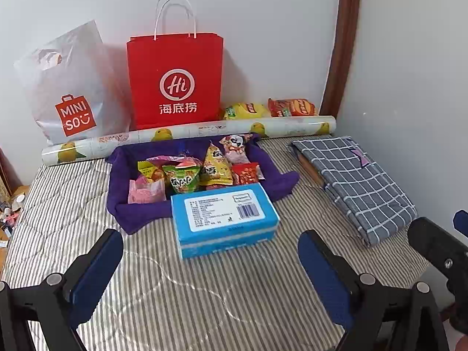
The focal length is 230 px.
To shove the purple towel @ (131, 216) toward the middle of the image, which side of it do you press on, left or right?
left
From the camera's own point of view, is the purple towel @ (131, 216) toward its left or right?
left
